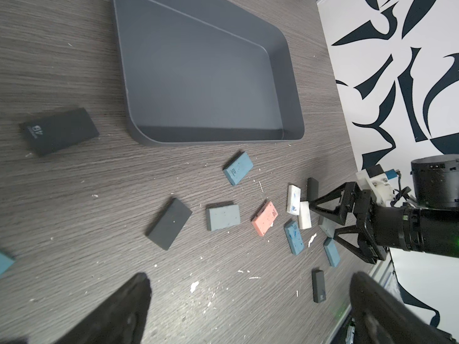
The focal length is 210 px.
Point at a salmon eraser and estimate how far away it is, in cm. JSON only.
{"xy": [262, 222], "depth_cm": 30.4}
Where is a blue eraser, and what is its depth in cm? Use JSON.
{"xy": [241, 165], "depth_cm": 29.6}
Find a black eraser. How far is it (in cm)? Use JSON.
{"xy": [52, 133], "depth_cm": 16.9}
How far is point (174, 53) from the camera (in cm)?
26.4
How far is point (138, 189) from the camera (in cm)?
21.1
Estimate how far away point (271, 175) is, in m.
0.348
